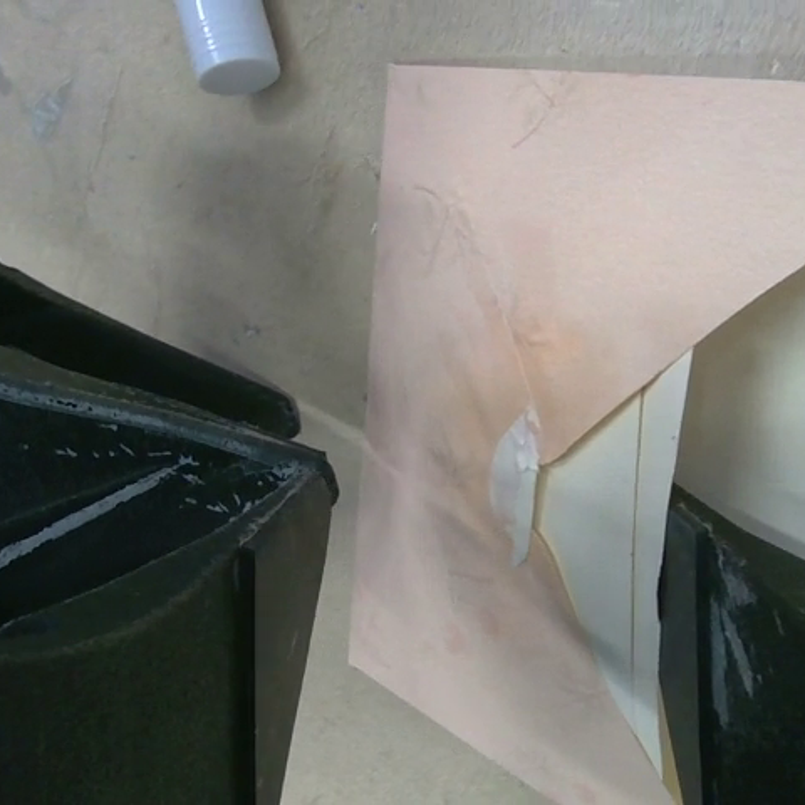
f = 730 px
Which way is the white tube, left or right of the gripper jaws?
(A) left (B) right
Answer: A
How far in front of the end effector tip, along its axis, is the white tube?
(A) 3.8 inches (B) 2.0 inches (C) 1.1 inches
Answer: A
